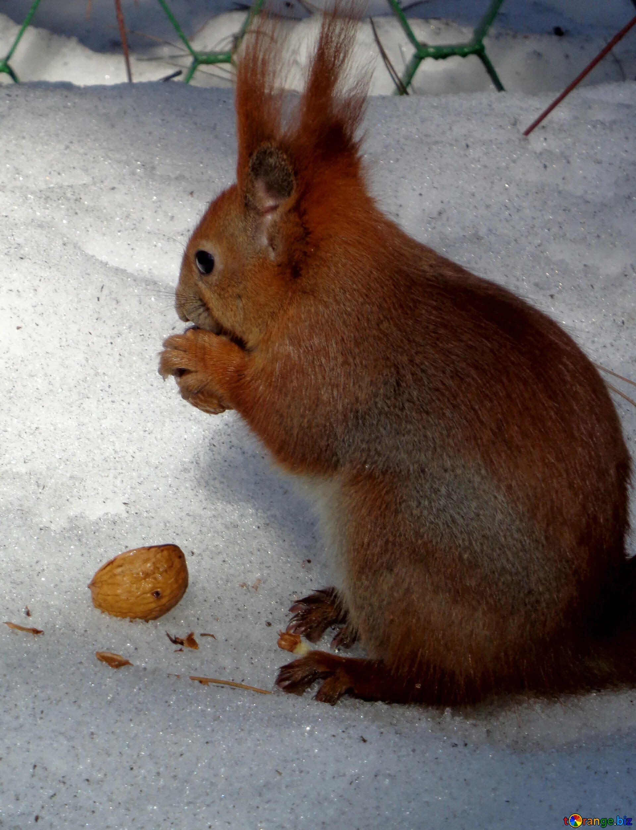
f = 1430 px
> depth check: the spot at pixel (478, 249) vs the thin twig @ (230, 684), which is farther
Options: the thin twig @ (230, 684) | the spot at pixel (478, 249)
the spot at pixel (478, 249)
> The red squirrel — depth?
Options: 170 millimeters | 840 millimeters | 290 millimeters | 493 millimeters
493 millimeters
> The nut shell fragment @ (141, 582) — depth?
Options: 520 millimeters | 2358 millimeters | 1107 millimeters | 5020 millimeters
520 millimeters
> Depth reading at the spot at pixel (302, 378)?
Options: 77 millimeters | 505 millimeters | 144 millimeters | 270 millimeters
505 millimeters
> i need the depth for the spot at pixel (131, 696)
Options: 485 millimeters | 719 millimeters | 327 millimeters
485 millimeters
